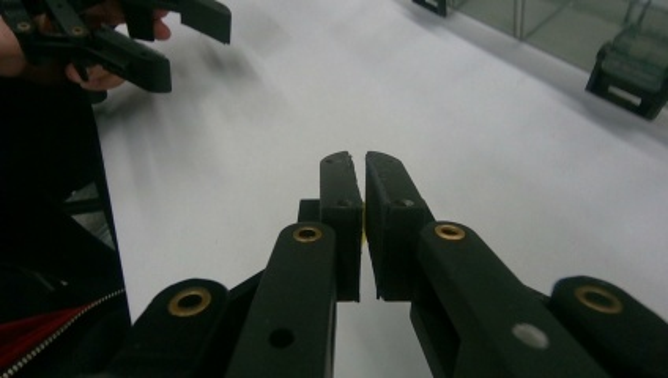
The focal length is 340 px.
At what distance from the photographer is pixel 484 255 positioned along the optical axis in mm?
68

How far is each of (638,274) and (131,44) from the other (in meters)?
0.25

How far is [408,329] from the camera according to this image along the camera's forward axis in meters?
0.14

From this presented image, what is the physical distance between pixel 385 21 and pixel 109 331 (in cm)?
28.2

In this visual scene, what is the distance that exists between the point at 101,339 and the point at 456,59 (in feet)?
0.94

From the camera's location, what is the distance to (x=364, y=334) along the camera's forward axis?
0.14 metres

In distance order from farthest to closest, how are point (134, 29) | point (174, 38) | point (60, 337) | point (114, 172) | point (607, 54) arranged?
point (174, 38) → point (114, 172) → point (134, 29) → point (60, 337) → point (607, 54)

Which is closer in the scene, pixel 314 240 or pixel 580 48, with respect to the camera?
pixel 314 240

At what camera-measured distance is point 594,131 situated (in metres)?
0.14

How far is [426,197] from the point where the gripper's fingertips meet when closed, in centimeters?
5.8

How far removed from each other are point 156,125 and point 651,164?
0.31 m

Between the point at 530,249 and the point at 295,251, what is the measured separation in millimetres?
105

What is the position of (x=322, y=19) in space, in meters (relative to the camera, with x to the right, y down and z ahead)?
(-0.008, -0.127, 0.253)

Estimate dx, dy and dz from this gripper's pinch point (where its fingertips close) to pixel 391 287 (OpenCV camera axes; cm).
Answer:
(0.6, 1.6, -2.7)

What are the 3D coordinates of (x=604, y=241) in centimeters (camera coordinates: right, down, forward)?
(9.9, 1.9, 12.4)

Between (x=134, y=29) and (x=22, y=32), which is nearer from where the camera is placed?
(x=22, y=32)

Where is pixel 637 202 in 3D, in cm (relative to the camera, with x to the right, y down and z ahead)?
(11.2, 0.5, 12.5)

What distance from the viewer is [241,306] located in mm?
66

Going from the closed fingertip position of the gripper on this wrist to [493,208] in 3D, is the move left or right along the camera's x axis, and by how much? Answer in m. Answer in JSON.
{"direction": "right", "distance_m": 0.059}

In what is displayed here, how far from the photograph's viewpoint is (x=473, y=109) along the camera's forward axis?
170 millimetres

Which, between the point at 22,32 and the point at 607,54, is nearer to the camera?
the point at 607,54

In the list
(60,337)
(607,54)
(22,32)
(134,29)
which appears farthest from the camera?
(134,29)

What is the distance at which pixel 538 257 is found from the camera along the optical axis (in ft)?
0.43

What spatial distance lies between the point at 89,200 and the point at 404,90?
136.3 centimetres

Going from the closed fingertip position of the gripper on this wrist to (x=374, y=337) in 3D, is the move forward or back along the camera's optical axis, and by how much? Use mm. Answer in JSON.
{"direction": "forward", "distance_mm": 29}

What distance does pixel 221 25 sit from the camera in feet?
0.78

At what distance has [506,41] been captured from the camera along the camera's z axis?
0.18 meters
